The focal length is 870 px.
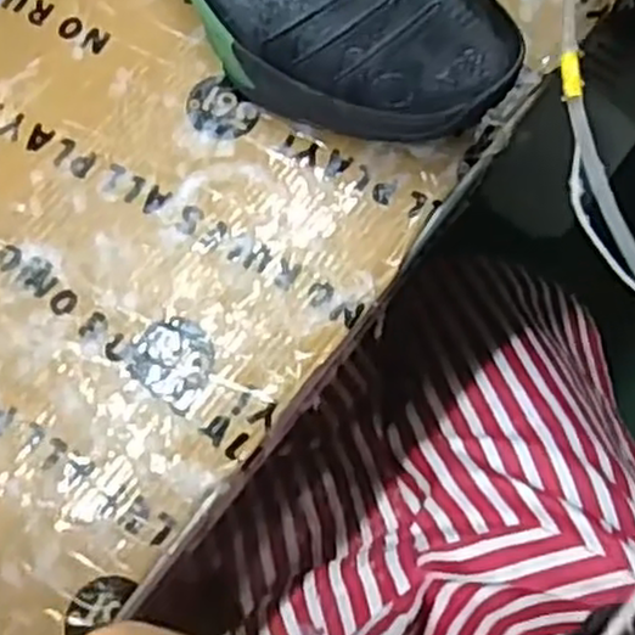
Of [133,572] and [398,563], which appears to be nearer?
[133,572]

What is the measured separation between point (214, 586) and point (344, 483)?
100mm

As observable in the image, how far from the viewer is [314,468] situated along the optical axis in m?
0.585

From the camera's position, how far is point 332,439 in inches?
23.34

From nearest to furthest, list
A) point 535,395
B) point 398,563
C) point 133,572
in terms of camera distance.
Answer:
point 133,572, point 398,563, point 535,395

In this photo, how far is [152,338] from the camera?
1.230 feet

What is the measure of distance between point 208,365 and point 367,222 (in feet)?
0.305

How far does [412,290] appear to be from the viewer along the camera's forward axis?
0.693 metres

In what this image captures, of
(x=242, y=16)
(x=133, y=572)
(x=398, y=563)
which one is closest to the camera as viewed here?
(x=133, y=572)

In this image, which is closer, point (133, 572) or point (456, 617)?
point (133, 572)

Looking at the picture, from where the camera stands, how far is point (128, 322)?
37.7 cm

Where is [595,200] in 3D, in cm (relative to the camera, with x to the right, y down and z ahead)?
(12.1, -5.1, 37.4)

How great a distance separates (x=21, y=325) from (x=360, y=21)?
0.661 ft

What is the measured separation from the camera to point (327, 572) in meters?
0.488

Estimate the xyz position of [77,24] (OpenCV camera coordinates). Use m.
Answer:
(-0.115, -0.140, 0.410)

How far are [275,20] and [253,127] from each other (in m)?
0.050

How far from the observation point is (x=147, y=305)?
14.88 inches

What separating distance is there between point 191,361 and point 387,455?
217mm

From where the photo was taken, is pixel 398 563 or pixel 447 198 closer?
pixel 447 198

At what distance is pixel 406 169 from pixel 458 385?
8.25 inches

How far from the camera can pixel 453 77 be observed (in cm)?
37.0

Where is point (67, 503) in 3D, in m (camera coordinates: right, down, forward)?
(-0.099, 0.072, 0.358)

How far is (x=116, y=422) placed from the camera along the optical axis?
36.6cm
